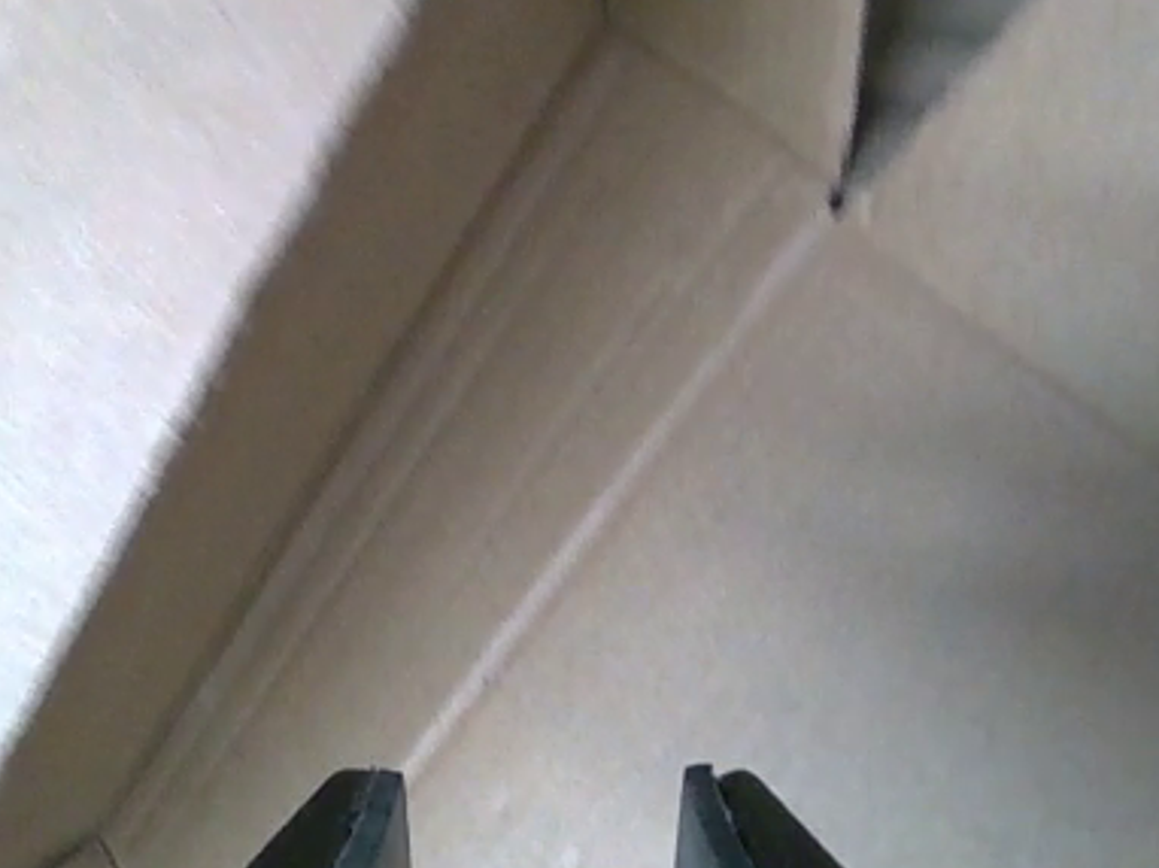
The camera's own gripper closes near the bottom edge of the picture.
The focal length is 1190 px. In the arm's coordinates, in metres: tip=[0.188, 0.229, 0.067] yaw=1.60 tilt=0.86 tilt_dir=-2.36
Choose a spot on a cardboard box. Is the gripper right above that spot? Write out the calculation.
Cardboard box: pixel (559, 368)
Going straight down, the gripper lands at: (845, 766)
Gap right in the image ≈ -0.040 m
Gap up in the image ≈ 0.052 m
Image right, in the arm's axes = (cos(yaw), sin(yaw)) = (cos(1.60), sin(1.60)) = (-0.029, 1.000)
Image up, in the arm's axes = (-sin(yaw), cos(yaw)) = (-1.000, -0.029)
Move = gap right · image right + gap up · image up = -0.040 · (-0.029, 1.000) + 0.052 · (-1.000, -0.029) = (-0.051, -0.042) m
New position = tip + move = (0.188, 0.229) + (-0.051, -0.042) = (0.137, 0.187) m
Length of the move = √((-0.051)² + (-0.042)²) = 0.066 m
Lined up (within 0.02 m)? 0.066 ≥ 0.02, so no
